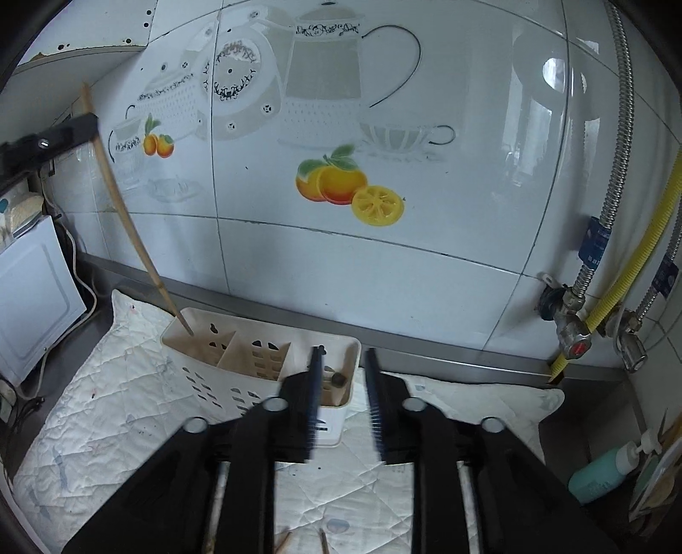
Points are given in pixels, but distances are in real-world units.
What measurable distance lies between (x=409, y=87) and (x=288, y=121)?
0.107 m

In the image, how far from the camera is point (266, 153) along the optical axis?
0.215 meters

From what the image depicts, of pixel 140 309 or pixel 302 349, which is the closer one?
pixel 302 349

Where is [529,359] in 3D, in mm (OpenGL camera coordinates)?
(244, -90, -266)

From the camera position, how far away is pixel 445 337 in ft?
0.931

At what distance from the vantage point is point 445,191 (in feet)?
0.650

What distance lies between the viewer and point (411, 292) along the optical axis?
0.861 feet

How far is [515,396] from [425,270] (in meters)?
0.207

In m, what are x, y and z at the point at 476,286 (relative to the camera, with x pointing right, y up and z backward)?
(0.137, 0.003, -0.239)

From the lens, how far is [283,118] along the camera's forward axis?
7.58 inches

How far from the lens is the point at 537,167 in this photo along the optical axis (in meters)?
0.159

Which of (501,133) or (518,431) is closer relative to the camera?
(501,133)

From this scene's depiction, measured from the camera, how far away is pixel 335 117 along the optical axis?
18.4 centimetres

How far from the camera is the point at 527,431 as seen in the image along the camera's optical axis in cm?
27.8

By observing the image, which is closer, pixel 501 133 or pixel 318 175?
pixel 501 133

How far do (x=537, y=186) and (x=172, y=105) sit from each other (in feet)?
1.250

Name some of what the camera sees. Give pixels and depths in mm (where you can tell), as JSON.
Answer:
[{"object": "teal bottle", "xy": [601, 473]}, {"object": "white appliance", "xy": [30, 298]}, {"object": "white quilted cloth", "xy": [106, 404]}, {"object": "valve", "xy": [575, 336]}, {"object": "wooden utensil", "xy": [336, 379], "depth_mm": 251}, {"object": "caddy", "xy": [200, 362], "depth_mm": 205}]

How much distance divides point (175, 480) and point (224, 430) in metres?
0.028
